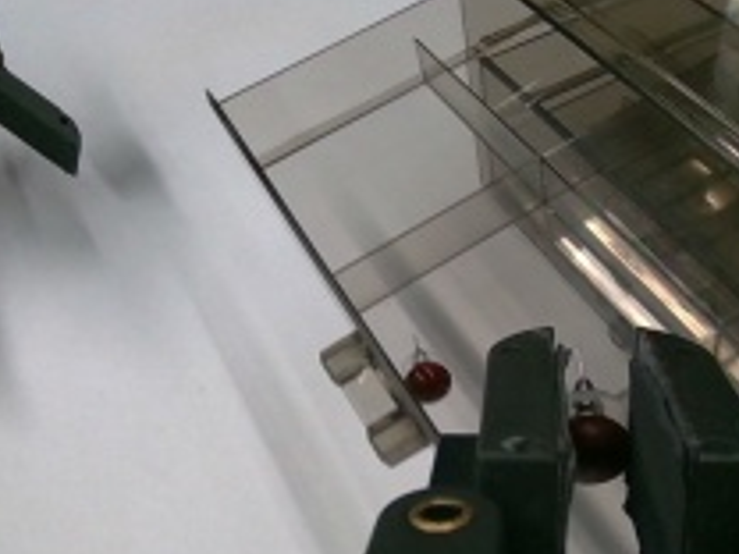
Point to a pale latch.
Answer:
(374, 392)

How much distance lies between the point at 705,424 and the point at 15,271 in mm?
335

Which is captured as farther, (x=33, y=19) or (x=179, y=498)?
(x=33, y=19)

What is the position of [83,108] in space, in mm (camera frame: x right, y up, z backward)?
(-139, 83, -425)

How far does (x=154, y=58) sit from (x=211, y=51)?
3.1 centimetres

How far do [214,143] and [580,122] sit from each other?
20.8cm

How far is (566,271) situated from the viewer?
0.910 ft

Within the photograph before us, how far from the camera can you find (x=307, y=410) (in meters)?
0.274

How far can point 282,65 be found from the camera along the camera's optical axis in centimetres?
41.7

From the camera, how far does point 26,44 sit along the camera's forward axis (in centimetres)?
47.7

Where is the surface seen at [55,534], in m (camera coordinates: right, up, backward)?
(-0.100, -0.084, -0.266)

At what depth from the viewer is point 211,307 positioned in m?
0.317

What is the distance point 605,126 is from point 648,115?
0.067ft

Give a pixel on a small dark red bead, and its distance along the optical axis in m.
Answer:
[598, 449], 0.091 m

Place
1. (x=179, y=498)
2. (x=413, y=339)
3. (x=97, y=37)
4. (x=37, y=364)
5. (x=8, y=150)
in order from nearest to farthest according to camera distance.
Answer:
(x=179, y=498), (x=413, y=339), (x=37, y=364), (x=8, y=150), (x=97, y=37)

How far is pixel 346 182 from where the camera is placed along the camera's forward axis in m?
0.346

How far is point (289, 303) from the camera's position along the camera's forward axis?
1.015 feet

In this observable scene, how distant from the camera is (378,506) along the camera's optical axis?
24.4 cm

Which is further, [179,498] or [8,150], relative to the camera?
[8,150]
